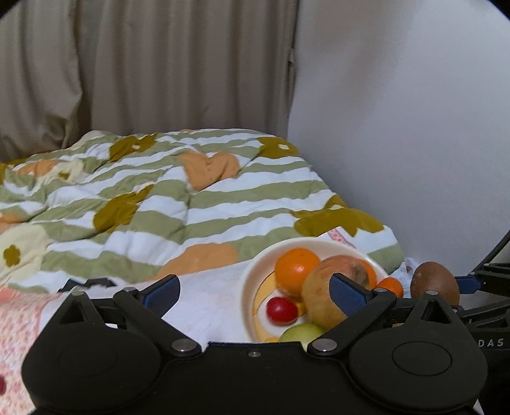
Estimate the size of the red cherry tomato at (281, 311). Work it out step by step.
Actual span: about 3.4 cm
Opposite edges: (265, 311), (298, 311)
Span in pixels = 298 - 265 = 33 px
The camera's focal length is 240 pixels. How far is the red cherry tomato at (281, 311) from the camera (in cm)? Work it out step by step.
Distance = focal length * actual span / span in pixels = 240 * 3.4 / 33 = 24.7 cm
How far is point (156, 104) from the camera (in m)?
1.070
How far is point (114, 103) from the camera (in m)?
0.954
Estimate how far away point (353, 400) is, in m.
0.040
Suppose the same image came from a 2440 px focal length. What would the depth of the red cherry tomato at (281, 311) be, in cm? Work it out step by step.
Distance = focal length * actual span / span in pixels = 2440 * 3.4 / 33 = 251.4 cm
